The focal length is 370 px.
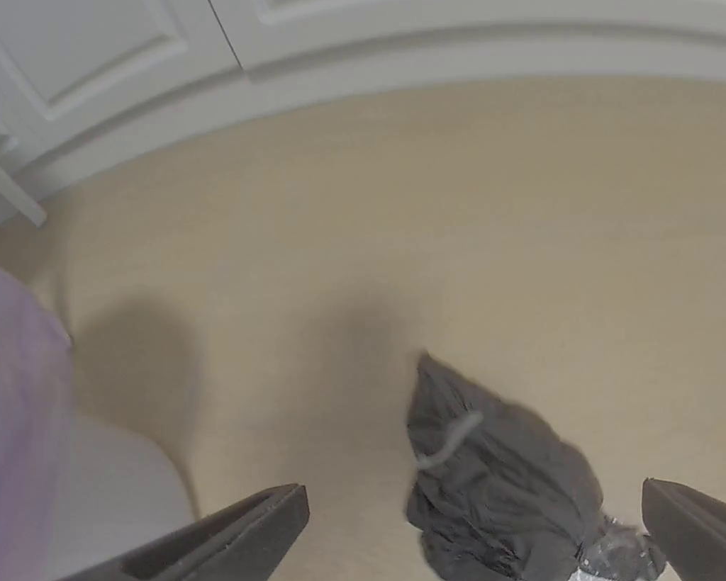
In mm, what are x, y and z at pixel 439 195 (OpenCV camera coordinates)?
(72, -93, 349)

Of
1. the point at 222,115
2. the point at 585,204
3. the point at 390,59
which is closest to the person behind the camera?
the point at 585,204

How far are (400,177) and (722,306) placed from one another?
0.330 meters

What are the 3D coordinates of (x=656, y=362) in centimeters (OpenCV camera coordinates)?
(21.2, 5.3, 21.0)

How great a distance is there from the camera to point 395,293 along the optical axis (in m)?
0.308

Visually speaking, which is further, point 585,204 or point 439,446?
point 585,204

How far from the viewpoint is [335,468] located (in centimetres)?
25.3

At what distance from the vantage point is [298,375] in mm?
300

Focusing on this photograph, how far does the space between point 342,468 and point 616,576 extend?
0.187 meters

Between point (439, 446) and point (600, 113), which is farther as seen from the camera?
point (600, 113)

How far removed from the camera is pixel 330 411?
276mm

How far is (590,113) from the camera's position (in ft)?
1.165

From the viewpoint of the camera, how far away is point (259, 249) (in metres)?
0.383

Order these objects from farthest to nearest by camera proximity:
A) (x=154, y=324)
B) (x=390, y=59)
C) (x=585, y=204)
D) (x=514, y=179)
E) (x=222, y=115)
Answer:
(x=222, y=115) > (x=390, y=59) > (x=154, y=324) > (x=514, y=179) > (x=585, y=204)

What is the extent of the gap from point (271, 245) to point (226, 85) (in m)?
0.268

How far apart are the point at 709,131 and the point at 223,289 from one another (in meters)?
0.586

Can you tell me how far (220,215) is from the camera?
43.0cm

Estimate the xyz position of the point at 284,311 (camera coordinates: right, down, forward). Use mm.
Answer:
(-70, 18, 335)

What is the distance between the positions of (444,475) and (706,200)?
0.368m

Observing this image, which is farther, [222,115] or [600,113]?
[222,115]

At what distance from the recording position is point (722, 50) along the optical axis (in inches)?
11.35

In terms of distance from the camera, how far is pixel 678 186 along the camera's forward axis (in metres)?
0.274

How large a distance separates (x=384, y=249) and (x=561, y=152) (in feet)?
0.705
